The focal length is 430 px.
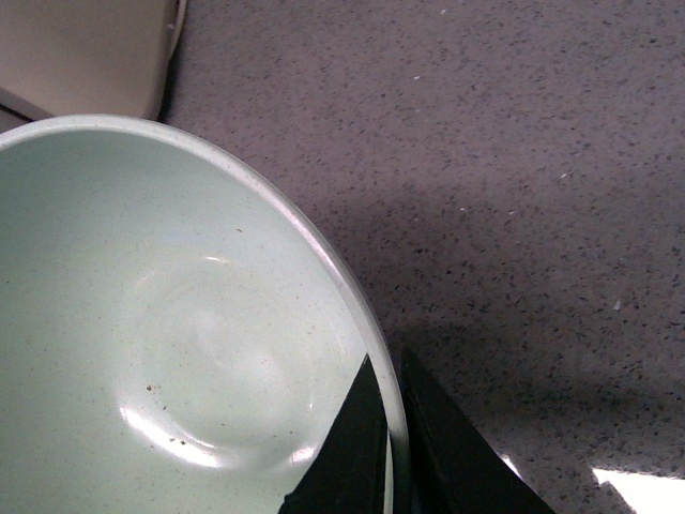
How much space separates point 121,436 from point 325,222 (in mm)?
152

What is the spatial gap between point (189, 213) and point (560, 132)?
184mm

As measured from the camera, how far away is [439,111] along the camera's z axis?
0.240m

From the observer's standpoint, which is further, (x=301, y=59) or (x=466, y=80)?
(x=301, y=59)

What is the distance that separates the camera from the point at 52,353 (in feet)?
0.463

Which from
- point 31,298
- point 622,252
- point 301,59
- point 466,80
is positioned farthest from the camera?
point 301,59

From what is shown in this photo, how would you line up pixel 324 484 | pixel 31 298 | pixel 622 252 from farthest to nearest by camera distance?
pixel 622 252, pixel 31 298, pixel 324 484

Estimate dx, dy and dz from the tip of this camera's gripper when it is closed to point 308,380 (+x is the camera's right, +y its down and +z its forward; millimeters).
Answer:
(-18, 14, 30)

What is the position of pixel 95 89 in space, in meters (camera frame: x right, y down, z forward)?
(-0.162, -0.114, 0.277)

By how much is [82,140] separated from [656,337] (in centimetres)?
21.5

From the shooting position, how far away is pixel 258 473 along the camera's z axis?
0.451 feet

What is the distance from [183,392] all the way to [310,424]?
0.046 m

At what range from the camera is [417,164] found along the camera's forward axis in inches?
9.38

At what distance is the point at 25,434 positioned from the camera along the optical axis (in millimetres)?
138

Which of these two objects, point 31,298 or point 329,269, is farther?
point 31,298

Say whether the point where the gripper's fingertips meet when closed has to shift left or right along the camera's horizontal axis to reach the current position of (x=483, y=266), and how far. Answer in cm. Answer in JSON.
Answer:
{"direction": "right", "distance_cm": 6.2}

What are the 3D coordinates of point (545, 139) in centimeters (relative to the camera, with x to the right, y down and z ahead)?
(10.2, -6.2, 21.3)

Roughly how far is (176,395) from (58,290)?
0.051 m

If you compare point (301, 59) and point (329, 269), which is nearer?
point (329, 269)

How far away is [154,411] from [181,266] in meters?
0.054

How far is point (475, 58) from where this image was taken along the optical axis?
23.8 cm

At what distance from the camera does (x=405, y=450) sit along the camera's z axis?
77 millimetres

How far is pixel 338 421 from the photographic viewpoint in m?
0.074

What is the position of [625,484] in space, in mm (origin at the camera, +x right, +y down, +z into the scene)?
(115, 90, 172)

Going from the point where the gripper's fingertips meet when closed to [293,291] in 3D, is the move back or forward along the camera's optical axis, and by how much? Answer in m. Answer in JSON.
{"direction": "forward", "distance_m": 0.024}

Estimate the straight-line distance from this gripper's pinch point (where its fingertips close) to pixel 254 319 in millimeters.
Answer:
49

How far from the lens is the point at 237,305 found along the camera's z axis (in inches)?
5.30
